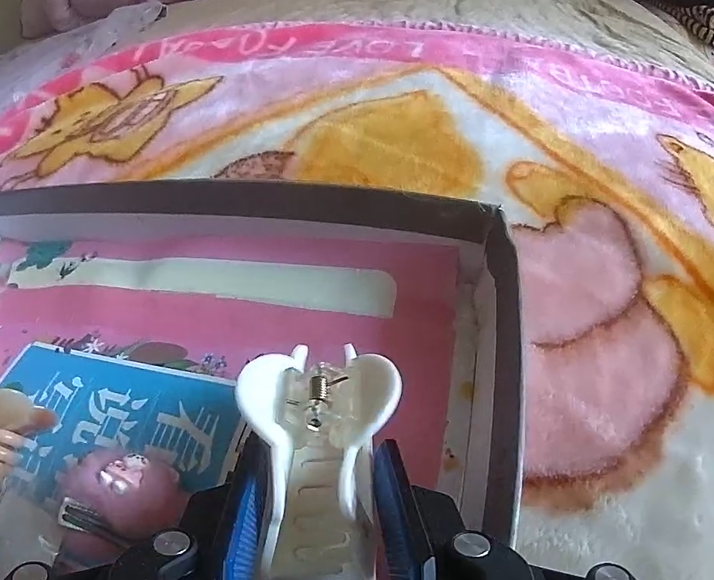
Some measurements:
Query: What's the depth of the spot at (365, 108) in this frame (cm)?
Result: 33.7 centimeters or so.
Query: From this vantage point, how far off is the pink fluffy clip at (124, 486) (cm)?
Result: Roughly 10.7 centimeters.
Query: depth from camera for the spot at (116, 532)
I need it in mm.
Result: Around 103 millimeters.
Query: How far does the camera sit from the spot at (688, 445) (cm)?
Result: The spot at (688, 445) sits about 13.8 centimeters away.
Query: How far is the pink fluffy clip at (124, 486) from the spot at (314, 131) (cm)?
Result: Looks like 26.3 centimeters.
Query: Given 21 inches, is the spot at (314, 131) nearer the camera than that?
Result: Yes
